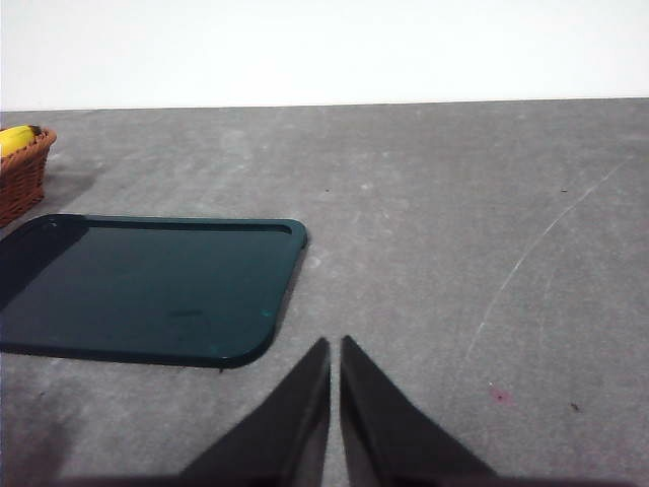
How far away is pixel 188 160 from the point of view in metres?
0.552

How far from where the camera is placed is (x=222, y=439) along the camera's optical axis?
0.248 feet

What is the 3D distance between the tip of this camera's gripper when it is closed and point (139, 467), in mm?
161

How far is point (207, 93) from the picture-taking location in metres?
0.719

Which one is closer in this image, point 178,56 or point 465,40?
point 465,40

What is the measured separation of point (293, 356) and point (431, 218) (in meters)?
0.191

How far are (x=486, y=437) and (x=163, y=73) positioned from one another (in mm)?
691

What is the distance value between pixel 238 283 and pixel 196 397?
9.8 cm

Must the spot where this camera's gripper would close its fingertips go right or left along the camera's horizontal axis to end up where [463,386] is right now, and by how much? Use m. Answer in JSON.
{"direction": "right", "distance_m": 0.072}

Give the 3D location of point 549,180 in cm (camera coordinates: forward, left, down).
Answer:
(45.4, -21.4, -6.2)

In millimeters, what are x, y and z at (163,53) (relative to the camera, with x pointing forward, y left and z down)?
(695, 255, -286)

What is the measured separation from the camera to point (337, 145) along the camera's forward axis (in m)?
0.565

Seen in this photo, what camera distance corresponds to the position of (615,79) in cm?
63.0

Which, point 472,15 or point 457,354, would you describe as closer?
point 457,354

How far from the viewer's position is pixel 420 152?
530mm

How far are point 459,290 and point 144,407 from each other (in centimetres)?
21.3

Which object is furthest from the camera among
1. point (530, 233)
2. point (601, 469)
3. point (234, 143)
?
point (234, 143)

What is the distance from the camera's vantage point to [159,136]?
634 mm

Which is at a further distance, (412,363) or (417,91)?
(417,91)

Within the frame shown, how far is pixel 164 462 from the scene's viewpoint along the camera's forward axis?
227 mm

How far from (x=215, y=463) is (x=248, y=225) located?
0.342 m

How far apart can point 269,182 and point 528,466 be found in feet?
1.179

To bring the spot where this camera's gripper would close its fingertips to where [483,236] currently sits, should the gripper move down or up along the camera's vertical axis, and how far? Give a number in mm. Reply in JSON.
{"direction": "up", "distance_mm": 34}

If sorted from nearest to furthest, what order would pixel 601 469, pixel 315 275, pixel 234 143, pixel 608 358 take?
pixel 601 469, pixel 608 358, pixel 315 275, pixel 234 143

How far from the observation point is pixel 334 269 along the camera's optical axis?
13.82 inches

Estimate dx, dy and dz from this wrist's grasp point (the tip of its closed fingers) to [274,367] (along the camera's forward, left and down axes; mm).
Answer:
(150, 36, 45)

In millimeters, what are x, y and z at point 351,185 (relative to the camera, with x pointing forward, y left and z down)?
(472, -19, -59)
